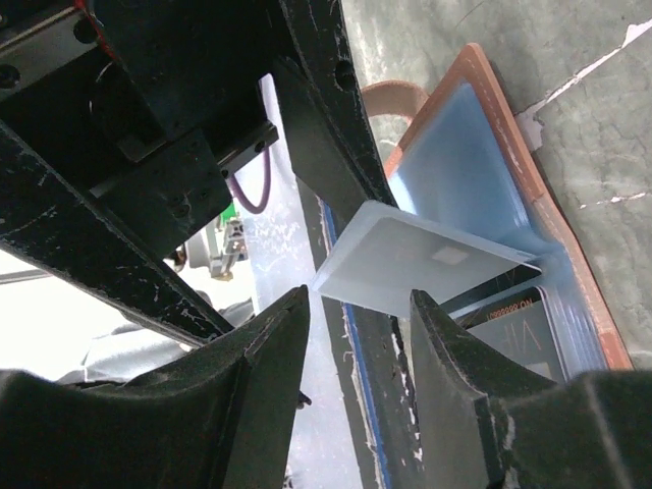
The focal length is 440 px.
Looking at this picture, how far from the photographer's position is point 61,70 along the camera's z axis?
0.377ft

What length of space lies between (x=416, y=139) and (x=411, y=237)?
60mm

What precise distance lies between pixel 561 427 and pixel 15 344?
295.4 centimetres

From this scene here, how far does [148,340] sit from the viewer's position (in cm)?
113.6

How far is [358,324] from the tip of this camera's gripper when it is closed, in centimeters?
16.2

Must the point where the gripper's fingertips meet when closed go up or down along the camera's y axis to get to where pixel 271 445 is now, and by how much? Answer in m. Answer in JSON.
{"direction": "down", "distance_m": 0.026}

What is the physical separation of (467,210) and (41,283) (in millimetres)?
2853

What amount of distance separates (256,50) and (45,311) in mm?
2818

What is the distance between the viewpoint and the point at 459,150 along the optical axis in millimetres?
149

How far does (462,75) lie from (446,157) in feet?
0.092

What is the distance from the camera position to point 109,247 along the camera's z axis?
0.380 ft

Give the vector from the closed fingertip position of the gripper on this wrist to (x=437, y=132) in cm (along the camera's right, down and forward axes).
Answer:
(3.1, -5.9, 1.1)

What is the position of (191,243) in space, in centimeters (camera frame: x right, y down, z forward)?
(-29.5, -0.1, 101.9)

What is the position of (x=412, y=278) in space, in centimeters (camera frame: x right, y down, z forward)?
(3.1, 1.2, 15.6)

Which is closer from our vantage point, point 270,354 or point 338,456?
point 270,354

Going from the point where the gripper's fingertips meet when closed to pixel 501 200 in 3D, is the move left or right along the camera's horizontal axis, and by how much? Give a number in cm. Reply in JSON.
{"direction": "right", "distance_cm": 4.4}

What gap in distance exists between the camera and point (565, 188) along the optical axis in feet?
0.408

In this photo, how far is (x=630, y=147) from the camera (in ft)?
0.340

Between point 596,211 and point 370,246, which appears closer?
point 596,211

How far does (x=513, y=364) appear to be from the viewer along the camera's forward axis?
7.9 cm

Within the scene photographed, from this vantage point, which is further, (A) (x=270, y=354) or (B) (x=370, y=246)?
(B) (x=370, y=246)

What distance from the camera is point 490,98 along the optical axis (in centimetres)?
13.4

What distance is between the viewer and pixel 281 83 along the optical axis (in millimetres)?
141

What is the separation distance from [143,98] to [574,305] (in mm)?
133

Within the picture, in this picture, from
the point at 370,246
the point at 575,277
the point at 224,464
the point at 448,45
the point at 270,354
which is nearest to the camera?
the point at 224,464

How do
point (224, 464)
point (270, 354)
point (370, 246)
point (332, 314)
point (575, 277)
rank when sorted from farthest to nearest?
point (332, 314), point (370, 246), point (575, 277), point (270, 354), point (224, 464)

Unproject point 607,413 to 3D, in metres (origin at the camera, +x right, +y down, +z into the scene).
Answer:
(0.020, 0.012, 0.029)
